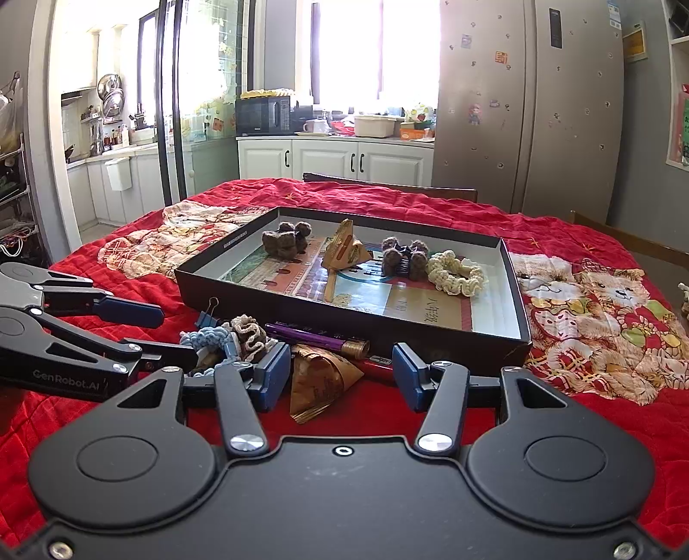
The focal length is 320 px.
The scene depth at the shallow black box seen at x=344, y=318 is 23.5 centimeters.
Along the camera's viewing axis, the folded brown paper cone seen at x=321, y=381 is 18.8 centimeters out.
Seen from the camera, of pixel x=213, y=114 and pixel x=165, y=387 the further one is pixel x=213, y=114.
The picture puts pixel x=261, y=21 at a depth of 189.8 centimeters.
